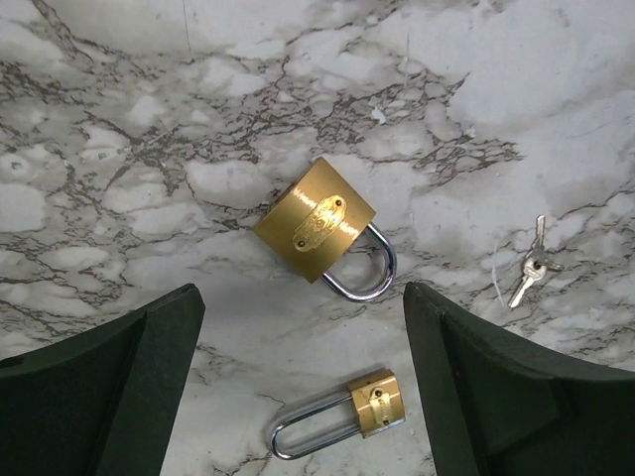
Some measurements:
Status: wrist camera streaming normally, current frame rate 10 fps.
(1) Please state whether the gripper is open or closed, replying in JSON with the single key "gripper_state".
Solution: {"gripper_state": "open"}
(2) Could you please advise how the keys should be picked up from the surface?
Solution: The keys are thin and lie flat, so they should be pinched gently with the fingertips brought close to the surface.
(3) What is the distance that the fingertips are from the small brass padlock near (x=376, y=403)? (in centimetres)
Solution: 9.2
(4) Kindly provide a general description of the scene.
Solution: Two brass-coloured padlocks with silver shackles, one with a noticeably longer shackle, lie on a white and grey marble-patterned surface. A small bunch of silver keys rests on the right side. Two dark gripper fingers enter the view from the lower corners.
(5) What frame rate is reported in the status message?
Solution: 10 fps
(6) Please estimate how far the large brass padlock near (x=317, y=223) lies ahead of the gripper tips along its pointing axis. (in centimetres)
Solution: 4.2
